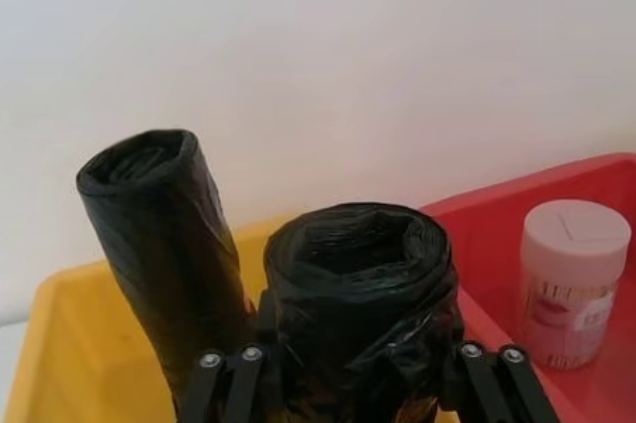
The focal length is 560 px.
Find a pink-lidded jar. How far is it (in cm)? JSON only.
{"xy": [573, 239], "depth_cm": 27.4}
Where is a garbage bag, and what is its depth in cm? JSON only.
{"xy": [148, 191], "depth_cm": 18.7}
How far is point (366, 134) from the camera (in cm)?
36.9
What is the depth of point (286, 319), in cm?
14.8
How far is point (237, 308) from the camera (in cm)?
23.5
